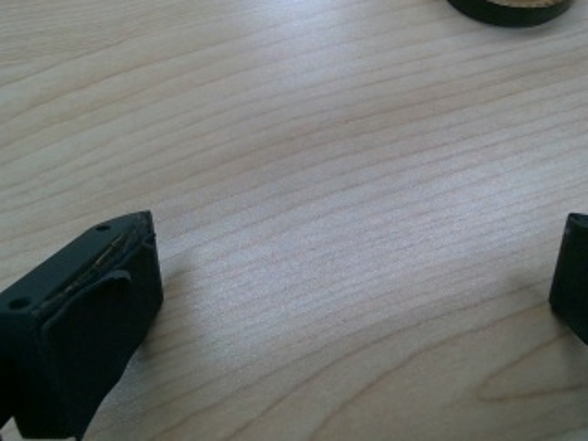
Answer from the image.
From the camera's point of view, is the spot at (2, 138) more than 30 cm away? (Y/N)
N.
quick q: the spot at (131, 114) farther from cam than the spot at (324, 368)? (Y/N)
Y.
How far is the spot at (324, 368) to the spot at (280, 67)? Measure in centimeters.
9.2 cm.
Which is at less depth: the spot at (351, 291) or the spot at (280, 67)?
The spot at (351, 291).
Determine the distance from the spot at (199, 70) to the spot at (351, 291). Measure in centimeters.
8.5 cm.
